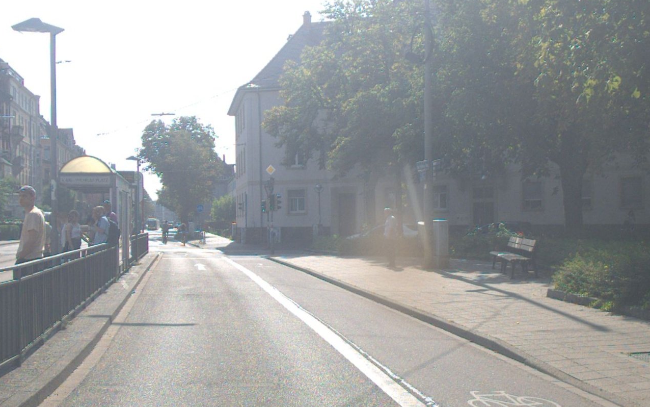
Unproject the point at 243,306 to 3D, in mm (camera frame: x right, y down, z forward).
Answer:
(-1499, 1799, 15010)

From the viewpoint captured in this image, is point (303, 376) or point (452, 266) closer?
point (303, 376)

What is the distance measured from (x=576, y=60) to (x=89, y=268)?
857 cm

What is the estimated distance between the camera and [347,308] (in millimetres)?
14899

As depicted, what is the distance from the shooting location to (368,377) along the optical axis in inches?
326

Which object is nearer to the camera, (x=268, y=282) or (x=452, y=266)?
(x=268, y=282)

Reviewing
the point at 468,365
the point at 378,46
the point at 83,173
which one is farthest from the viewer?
the point at 378,46

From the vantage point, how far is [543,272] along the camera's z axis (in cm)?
1967

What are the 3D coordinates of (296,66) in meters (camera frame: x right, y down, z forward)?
(-1.81, -8.25, 52.02)

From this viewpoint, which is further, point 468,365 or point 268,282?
point 268,282

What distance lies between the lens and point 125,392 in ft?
24.5

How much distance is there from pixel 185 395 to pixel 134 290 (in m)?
11.0

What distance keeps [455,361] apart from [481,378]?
3.41 feet

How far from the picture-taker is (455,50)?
25.9 metres

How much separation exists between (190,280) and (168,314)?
8.23 metres

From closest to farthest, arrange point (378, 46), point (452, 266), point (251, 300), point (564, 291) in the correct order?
1. point (564, 291)
2. point (251, 300)
3. point (452, 266)
4. point (378, 46)

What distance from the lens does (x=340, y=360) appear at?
9.31 meters

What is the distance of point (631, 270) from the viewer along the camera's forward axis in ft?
41.5

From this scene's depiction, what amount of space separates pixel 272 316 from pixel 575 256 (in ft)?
19.6

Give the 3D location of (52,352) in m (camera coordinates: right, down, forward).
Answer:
(-2.96, 1.54, 8.82)

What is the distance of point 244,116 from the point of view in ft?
196

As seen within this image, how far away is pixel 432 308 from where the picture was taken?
1380 centimetres

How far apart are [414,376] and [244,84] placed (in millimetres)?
49923
